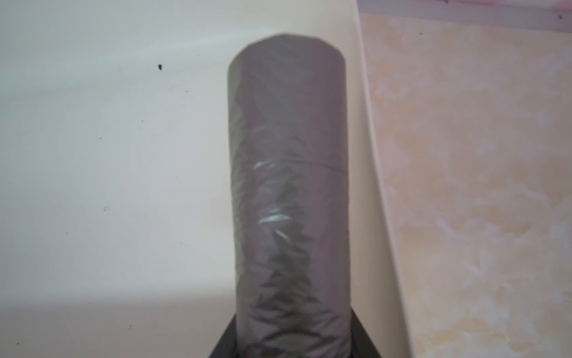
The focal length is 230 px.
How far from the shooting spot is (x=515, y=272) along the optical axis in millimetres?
150

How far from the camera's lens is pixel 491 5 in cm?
19.0

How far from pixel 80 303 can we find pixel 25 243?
0.061m

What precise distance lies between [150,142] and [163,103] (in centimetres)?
3.0

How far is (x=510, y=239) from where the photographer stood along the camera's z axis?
0.153 metres

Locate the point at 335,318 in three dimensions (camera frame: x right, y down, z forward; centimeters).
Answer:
(1.3, 3.4, 5.9)

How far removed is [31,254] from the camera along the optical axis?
0.169m

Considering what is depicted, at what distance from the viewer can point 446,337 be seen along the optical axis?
0.478 ft

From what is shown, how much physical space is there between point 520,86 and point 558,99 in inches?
1.10

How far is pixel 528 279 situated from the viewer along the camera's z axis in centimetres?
14.9

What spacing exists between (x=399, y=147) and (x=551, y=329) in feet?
0.479

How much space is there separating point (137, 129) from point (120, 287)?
4.28 inches

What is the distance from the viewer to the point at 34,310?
0.535ft

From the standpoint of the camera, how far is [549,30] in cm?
18.2

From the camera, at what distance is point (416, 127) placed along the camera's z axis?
0.169 m

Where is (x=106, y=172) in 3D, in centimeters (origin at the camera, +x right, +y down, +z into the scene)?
(-13.6, -0.4, 17.5)

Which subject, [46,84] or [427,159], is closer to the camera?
[427,159]

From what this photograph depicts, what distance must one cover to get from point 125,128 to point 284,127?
0.172 m

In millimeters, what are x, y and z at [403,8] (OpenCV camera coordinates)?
(97, -130, 190)

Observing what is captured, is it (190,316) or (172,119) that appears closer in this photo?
(190,316)
